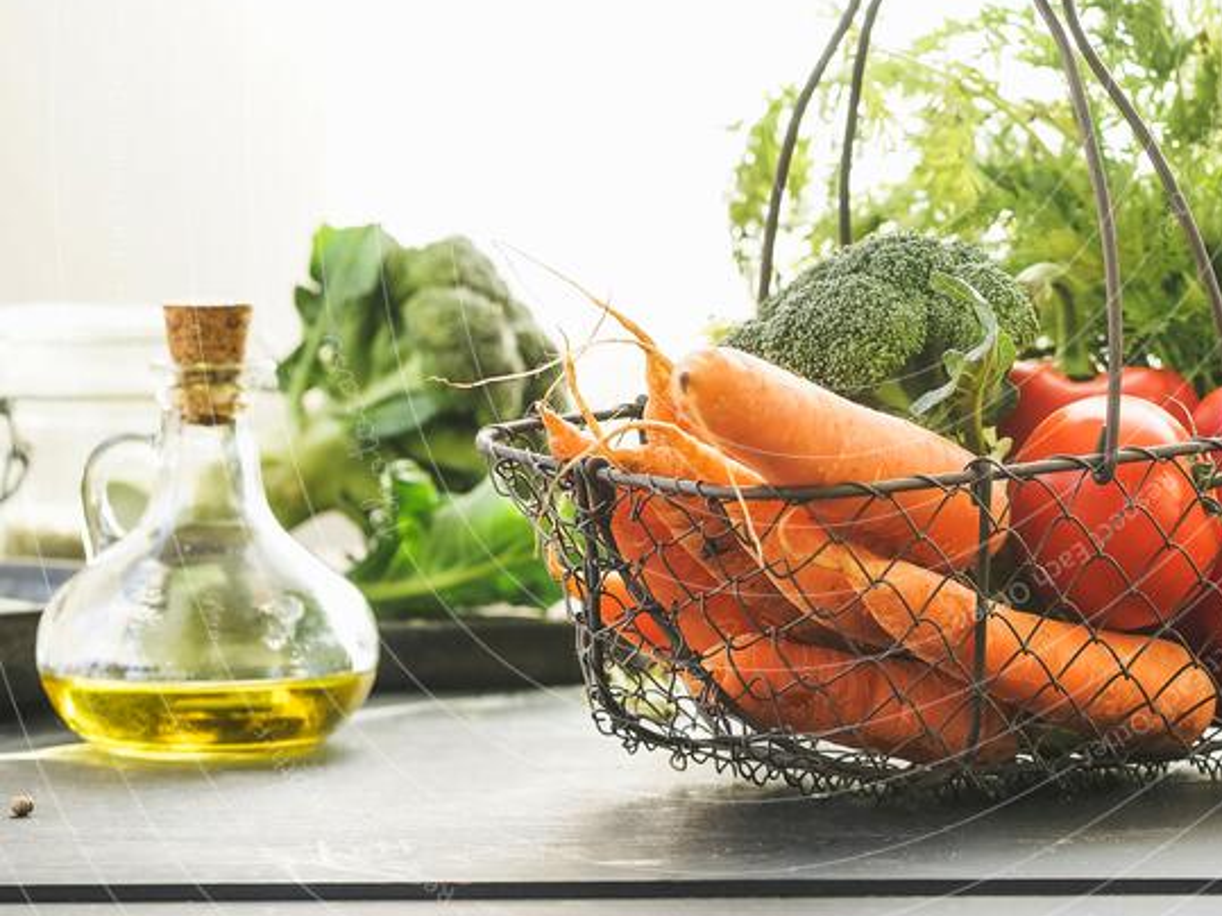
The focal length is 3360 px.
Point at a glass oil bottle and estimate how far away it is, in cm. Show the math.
Pixel: (202, 588)
Endpoints: (193, 307), (207, 756)
Apparent size = √((207 - 193)² + (756 - 307)²) = 449 px
Actual size ≈ 15.1 cm
Distance from the camera = focal length × actual size / apparent size = 3360 × 15.1 / 449 = 113.0 cm
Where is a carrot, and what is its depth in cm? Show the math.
Pixel: (957, 629)
Endpoints: (640, 456), (1202, 733)
Apparent size = √((1202 - 640)² + (733 - 456)²) = 627 px
Actual size ≈ 18.9 cm
Distance from the camera = focal length × actual size / apparent size = 3360 × 18.9 / 627 = 101.3 cm
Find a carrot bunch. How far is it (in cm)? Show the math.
Pixel: (851, 581)
Endpoints: (542, 413), (1186, 749)
Apparent size = √((1186 - 542)² + (749 - 413)²) = 726 px
Actual size ≈ 21.9 cm
Distance from the camera = focal length × actual size / apparent size = 3360 × 21.9 / 726 = 101.4 cm
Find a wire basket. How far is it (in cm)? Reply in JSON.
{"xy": [951, 563], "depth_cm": 100.8}
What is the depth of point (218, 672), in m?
1.119
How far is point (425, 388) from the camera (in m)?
1.292
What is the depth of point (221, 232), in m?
1.390
